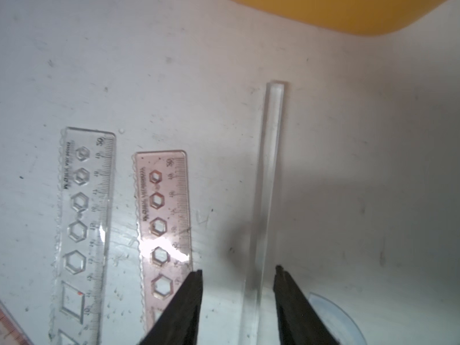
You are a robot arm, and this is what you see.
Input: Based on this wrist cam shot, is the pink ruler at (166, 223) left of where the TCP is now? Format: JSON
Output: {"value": true}
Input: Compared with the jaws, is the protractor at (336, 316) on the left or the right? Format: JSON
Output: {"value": "right"}
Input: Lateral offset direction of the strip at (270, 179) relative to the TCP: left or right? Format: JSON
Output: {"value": "right"}
